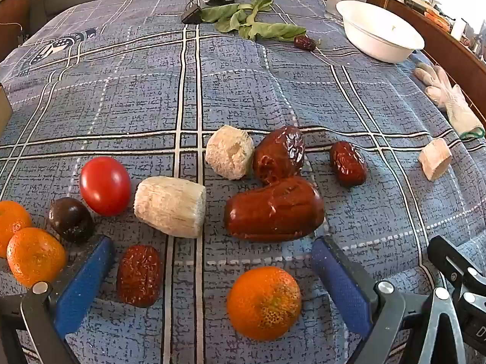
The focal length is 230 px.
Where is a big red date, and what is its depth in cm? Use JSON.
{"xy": [274, 209], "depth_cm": 9.6}
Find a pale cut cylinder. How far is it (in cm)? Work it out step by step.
Pixel: (170, 206)
Edge pixels: (164, 233), (175, 177)
Size in pixels = √((175 − 164)² + (233 − 177)²) = 57 px
True size ≈ 2.6 cm
Depth = focal length × true size / size in pixels = 230 × 2.6 / 57 = 10.5 cm
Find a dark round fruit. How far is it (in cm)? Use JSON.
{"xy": [71, 219], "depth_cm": 9.8}
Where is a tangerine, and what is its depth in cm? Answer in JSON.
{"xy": [264, 303], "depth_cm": 7.3}
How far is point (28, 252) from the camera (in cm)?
7.7
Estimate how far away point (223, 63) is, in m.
0.203
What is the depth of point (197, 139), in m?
0.152
